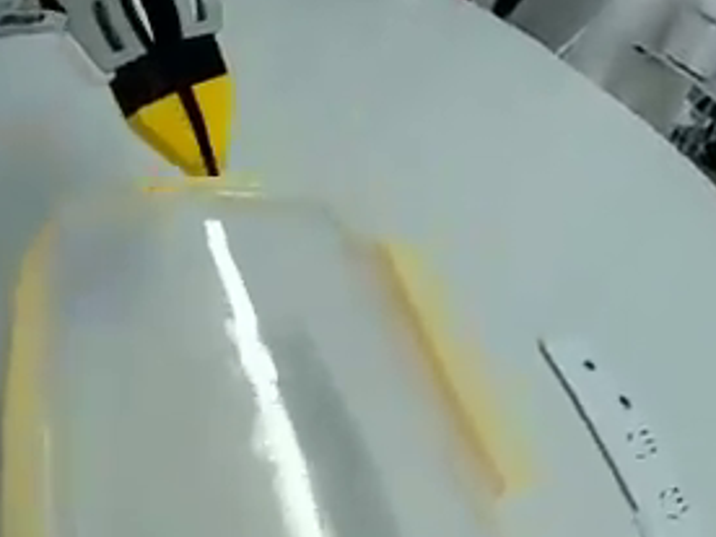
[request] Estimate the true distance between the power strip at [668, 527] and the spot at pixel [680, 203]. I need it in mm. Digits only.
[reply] 503
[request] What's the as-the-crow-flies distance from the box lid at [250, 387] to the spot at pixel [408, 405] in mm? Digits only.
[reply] 79
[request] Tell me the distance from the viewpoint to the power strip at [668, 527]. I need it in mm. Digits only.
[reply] 247
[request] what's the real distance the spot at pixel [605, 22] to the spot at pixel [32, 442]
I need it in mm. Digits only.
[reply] 2904
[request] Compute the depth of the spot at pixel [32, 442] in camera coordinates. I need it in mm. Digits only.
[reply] 195
